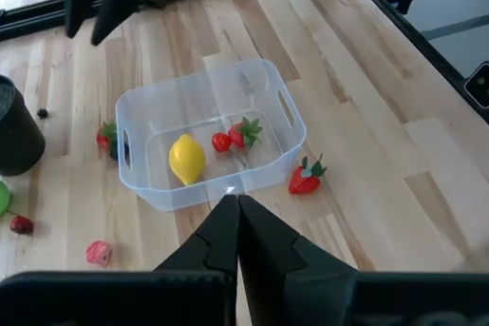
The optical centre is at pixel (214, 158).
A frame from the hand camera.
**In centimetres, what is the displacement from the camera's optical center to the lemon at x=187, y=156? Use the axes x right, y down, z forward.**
-3.1, -0.2, 35.4

